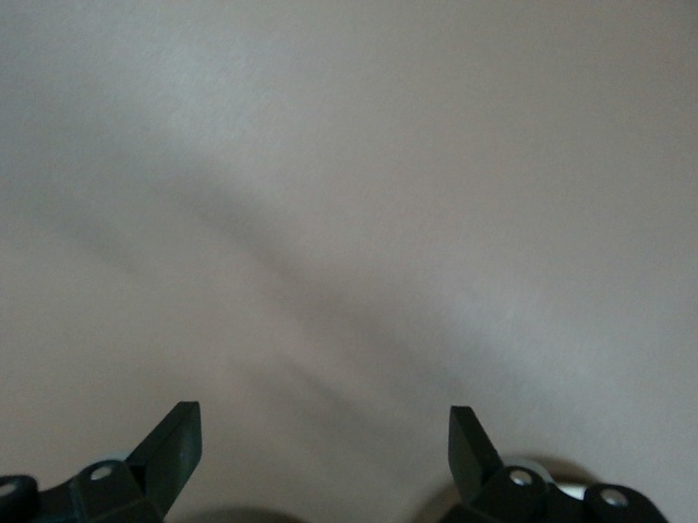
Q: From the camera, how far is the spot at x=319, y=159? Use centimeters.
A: around 26.9 cm
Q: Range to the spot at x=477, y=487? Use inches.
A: around 4.6 in
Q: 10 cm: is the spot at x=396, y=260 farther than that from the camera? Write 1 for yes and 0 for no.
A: 1
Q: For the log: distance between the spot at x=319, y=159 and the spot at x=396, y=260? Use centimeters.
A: around 8.3 cm
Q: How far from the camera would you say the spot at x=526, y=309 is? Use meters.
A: around 0.298 m
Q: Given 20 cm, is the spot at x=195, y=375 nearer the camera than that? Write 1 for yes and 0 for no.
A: 0
